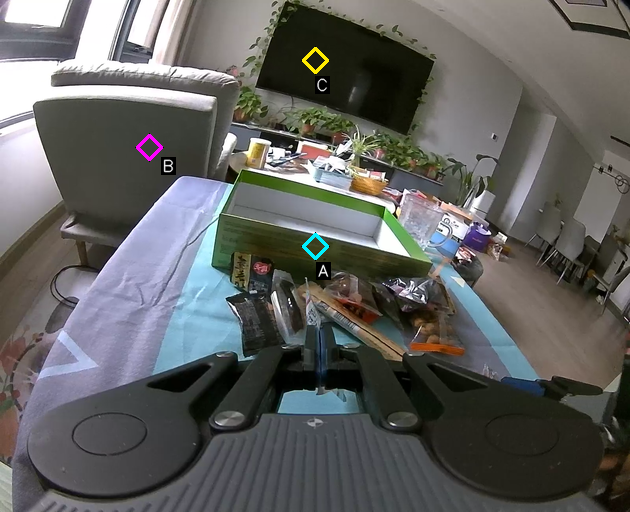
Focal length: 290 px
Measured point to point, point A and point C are 267 cm apart.
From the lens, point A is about 35 cm away.
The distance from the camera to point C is 226 cm.
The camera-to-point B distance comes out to 64 cm.
